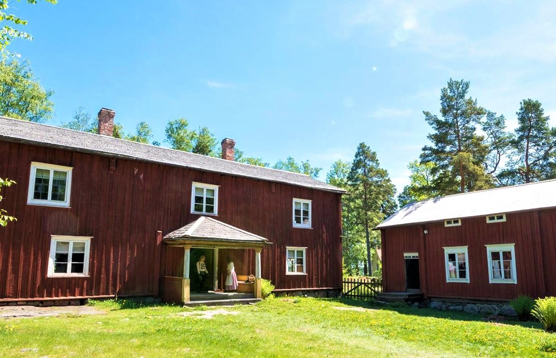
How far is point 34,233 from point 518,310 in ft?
60.3

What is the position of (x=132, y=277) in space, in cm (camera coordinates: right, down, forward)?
(-593, 407, 1826)

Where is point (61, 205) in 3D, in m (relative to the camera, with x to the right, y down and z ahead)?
(-8.18, 1.01, 17.07)

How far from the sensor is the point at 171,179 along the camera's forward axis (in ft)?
65.5

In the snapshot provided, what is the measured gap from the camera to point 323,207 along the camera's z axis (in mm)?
25071

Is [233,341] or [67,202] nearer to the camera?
[233,341]

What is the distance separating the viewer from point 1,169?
16025 millimetres

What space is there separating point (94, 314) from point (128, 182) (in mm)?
6012

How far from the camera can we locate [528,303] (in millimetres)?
15971

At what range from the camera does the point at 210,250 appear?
22.7 m

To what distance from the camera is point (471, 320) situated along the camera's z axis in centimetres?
1621

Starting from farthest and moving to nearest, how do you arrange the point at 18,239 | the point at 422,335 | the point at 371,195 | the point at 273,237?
the point at 371,195 → the point at 273,237 → the point at 18,239 → the point at 422,335

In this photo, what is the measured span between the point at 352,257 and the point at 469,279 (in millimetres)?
41021

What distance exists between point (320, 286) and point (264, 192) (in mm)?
6289

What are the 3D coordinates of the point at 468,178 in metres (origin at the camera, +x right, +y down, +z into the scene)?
(16.23, -0.02, 35.45)

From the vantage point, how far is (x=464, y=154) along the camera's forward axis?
34052 millimetres

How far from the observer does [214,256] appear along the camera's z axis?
2188 cm

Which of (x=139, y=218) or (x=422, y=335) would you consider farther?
(x=139, y=218)

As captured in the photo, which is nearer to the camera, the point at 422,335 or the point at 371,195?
the point at 422,335

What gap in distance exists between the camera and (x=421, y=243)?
22192 mm

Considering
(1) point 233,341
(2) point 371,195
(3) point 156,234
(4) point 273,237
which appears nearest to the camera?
(1) point 233,341

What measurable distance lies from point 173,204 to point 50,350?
1130 centimetres

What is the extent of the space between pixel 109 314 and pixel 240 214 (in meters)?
8.41
